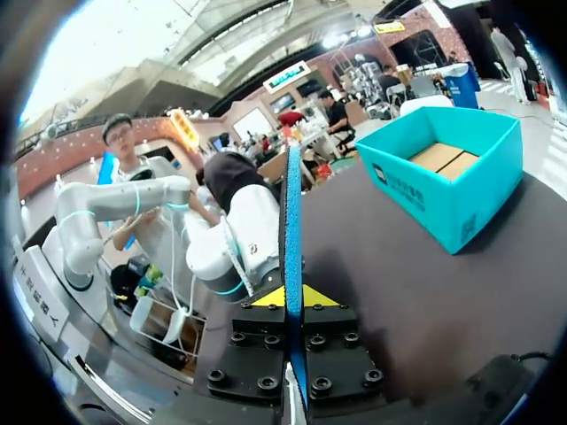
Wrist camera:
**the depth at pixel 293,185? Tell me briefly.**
Looks like 103 mm.

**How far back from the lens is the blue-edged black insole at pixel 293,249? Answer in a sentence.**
I'd estimate 94 mm.

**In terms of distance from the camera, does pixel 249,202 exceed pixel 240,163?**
no

